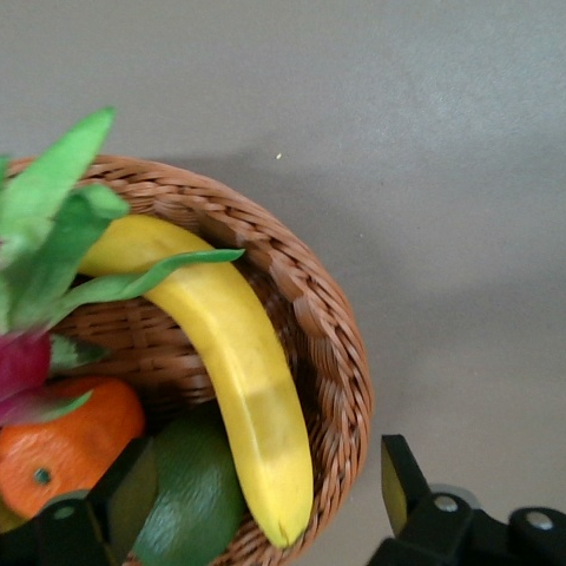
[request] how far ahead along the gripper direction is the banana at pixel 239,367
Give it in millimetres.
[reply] 59
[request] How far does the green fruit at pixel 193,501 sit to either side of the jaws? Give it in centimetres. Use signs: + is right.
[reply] -4.0
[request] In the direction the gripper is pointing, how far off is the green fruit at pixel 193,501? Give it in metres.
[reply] 0.053
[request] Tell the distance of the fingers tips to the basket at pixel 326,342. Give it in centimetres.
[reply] 7.2
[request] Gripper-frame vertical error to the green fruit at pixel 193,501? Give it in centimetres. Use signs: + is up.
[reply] -5.3
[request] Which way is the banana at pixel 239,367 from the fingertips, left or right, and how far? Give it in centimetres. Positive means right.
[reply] -1.7
